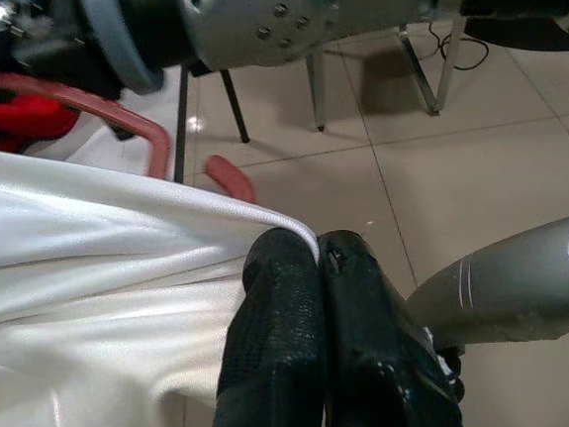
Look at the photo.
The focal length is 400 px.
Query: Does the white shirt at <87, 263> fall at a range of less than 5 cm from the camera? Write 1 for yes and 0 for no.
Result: 0
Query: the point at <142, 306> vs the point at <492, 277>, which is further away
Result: the point at <492, 277>
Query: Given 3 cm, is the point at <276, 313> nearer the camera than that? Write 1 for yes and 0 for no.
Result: 0
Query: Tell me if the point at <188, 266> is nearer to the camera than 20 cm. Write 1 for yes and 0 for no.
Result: 1
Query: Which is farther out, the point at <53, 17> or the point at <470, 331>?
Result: the point at <470, 331>
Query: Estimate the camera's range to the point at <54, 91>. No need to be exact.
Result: around 16 cm
